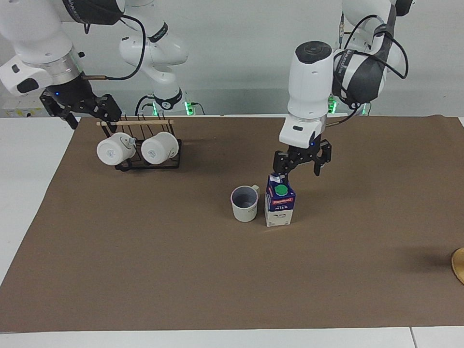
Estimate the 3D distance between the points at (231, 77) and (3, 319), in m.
1.50
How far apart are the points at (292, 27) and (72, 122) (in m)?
1.26
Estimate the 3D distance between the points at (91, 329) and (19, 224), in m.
0.44
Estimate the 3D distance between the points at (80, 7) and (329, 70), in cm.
44.3
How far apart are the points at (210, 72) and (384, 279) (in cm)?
145.4
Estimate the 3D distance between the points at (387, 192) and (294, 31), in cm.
104.1
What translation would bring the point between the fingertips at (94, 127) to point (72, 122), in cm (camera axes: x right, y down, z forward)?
-4.1, -1.1, -1.6
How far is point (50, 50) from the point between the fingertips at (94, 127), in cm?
23.6
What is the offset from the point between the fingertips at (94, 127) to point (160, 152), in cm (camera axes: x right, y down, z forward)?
7.0, 4.0, 24.7
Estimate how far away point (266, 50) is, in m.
1.69
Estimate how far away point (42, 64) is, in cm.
49.7
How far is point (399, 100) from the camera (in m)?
2.03
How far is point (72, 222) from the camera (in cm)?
95.0
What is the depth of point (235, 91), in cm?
190.4
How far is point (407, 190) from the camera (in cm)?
104.2
